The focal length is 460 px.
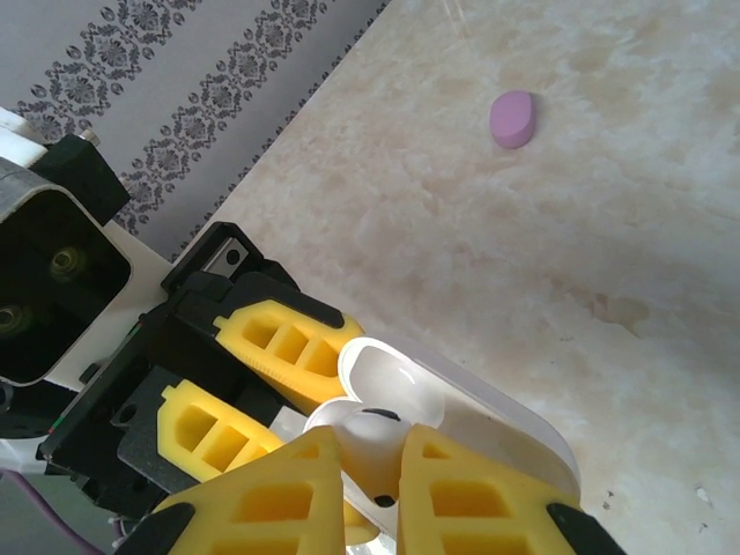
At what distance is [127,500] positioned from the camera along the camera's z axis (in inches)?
5.71

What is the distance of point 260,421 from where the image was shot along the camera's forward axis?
171mm

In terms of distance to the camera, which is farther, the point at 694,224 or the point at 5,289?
the point at 694,224

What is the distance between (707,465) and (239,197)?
587mm

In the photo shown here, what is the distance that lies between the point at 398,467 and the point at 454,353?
0.32 metres

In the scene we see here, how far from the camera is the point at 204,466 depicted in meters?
0.12

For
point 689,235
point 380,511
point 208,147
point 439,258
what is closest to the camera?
point 380,511

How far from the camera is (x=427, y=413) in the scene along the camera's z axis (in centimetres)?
10.3

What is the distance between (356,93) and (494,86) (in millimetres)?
201

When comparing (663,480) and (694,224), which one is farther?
(694,224)

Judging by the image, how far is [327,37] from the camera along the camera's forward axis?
0.72m

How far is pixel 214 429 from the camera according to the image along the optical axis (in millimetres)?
121

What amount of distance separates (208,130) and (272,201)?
0.17 meters

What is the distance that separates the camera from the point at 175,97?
24.30 inches

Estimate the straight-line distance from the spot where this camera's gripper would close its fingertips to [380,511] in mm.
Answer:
14

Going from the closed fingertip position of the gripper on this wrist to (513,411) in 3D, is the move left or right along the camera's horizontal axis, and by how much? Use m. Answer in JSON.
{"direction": "right", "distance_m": 0.029}

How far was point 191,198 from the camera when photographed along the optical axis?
69.5cm

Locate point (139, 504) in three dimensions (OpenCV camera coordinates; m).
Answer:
(-0.076, 0.073, 0.148)

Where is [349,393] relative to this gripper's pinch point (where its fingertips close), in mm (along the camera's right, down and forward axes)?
(-6, -7, 21)

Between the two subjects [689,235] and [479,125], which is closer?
[689,235]

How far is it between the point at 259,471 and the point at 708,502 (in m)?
0.32

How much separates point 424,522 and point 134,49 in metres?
0.67

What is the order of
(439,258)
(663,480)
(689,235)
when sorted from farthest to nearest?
1. (439,258)
2. (689,235)
3. (663,480)

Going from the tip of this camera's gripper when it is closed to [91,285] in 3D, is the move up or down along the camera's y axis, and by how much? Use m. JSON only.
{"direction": "up", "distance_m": 0.035}

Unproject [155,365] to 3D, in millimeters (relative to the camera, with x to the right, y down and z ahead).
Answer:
(-65, 25, 137)

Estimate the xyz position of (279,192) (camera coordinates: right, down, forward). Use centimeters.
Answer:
(-12.2, -12.0, 60.8)

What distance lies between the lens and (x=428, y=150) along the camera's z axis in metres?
0.51
